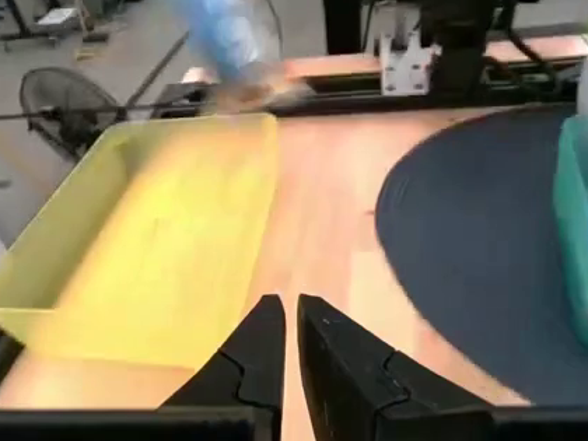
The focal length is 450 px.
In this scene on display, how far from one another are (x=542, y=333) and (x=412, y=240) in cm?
11.5

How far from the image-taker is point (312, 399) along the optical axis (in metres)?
0.089

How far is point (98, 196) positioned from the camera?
440 mm

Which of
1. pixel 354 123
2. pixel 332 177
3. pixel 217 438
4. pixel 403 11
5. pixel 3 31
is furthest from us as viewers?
pixel 3 31

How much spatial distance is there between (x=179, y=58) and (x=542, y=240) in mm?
3138

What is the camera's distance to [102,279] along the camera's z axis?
0.392m

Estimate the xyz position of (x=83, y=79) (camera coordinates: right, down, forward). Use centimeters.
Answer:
(-79.2, -53.2, 162.6)

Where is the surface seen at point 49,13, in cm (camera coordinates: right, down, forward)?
(-225.9, -192.2, 396.7)

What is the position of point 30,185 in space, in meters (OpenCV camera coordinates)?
(-1.320, -0.176, 2.127)

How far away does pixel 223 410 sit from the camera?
0.035 meters

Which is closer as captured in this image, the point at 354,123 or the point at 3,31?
the point at 354,123

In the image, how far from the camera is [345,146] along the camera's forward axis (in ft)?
1.665

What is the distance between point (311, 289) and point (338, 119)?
0.857ft

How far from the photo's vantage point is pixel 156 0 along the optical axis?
4.266 meters

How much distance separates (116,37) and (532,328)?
4043 millimetres

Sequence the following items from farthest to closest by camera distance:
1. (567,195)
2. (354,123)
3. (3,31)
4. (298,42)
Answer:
(3,31) → (298,42) → (354,123) → (567,195)

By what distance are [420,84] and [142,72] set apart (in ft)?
9.411

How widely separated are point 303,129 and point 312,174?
0.090m

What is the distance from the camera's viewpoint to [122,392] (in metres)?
0.307

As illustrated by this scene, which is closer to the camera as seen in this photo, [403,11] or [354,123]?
[354,123]

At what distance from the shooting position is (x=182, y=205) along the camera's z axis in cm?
46.0

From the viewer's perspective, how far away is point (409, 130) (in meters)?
0.516

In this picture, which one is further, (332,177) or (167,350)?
(332,177)
